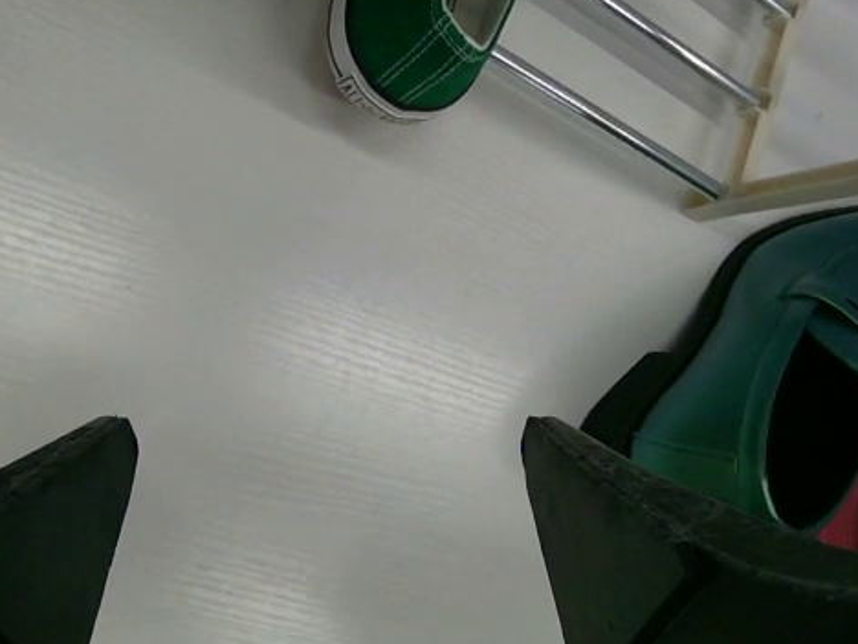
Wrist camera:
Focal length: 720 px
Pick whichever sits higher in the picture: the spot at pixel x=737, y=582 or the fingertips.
the fingertips

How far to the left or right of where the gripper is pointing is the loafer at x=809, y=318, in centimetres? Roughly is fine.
23 cm to the right

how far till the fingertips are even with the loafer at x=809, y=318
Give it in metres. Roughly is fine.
0.15 m

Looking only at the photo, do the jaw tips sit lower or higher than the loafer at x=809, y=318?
lower

